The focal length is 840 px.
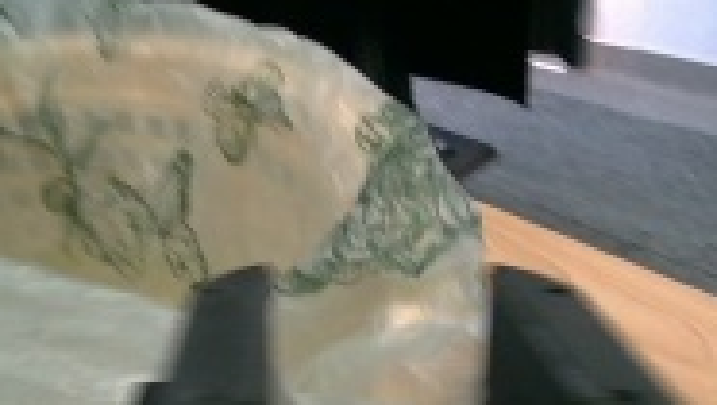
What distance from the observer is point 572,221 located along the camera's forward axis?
5.208ft

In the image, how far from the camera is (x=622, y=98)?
1.94m

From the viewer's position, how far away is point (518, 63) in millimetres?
1532

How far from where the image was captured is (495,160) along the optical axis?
5.909 ft

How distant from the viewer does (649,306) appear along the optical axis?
1.616 ft

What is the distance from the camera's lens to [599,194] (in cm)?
164.5

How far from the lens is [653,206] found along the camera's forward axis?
1.59 meters

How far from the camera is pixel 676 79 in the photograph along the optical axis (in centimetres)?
192.0

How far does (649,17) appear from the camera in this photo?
6.267 feet
